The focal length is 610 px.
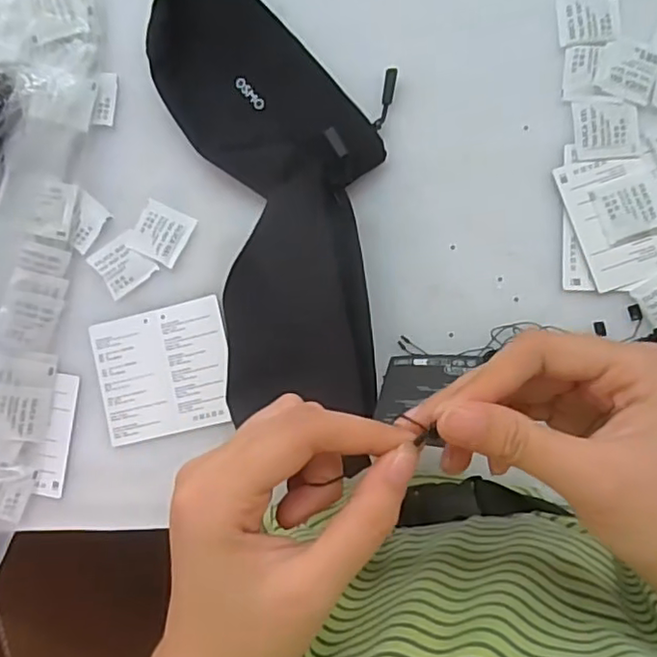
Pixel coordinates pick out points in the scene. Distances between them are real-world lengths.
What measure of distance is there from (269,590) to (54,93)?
382 mm

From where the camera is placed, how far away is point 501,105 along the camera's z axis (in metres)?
0.420

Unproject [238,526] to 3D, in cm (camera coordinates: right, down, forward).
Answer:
(-2.9, 6.4, 19.6)

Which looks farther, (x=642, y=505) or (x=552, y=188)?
(x=552, y=188)

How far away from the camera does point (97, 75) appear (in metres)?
0.442

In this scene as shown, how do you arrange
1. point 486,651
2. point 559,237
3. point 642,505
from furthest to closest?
point 559,237, point 486,651, point 642,505

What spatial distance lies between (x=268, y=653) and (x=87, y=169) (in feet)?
1.216

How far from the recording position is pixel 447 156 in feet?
1.381

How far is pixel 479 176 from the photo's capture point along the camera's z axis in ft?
1.375

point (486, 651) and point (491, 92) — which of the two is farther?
point (491, 92)

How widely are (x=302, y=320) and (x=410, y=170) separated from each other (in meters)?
0.153

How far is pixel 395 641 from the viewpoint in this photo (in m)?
0.221

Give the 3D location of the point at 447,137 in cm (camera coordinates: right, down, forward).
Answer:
(8.2, -13.2, 42.1)

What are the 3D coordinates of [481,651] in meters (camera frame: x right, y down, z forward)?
(0.055, 0.116, 0.218)

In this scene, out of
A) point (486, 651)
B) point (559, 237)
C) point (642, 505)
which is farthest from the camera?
point (559, 237)

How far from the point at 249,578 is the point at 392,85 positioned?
0.346 metres

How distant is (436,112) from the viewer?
0.423 metres

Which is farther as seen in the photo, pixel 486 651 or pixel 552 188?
pixel 552 188

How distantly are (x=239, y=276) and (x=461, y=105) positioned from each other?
0.198 metres

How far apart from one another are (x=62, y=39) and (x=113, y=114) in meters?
0.062

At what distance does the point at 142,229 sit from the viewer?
1.451ft

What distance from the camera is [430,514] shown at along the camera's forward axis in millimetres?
360

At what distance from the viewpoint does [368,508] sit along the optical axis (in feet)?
0.670
